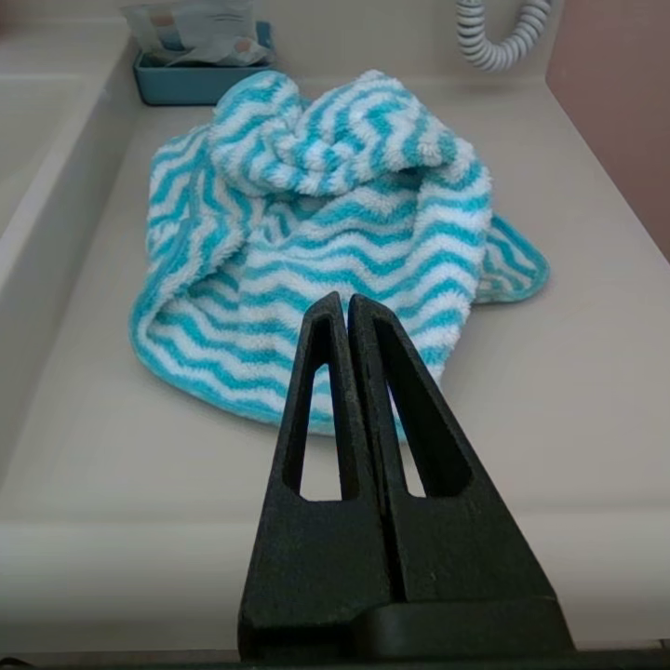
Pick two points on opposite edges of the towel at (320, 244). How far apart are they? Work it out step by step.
True span ≈ 19.1 cm
Opposite edges: (166, 382), (450, 129)
Span in the image = √((450 − 166)² + (382 − 129)²) = 380 px
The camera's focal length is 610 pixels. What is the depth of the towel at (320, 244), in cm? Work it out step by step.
Distance from the camera = focal length × true span / span in the image = 610 × 19.1 / 380 = 30.7 cm
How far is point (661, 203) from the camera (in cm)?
60.0
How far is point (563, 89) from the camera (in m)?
0.524
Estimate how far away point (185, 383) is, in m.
0.300
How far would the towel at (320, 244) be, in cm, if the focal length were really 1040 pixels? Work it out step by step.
Distance from the camera = focal length × true span / span in the image = 1040 × 19.1 / 380 = 52.3 cm
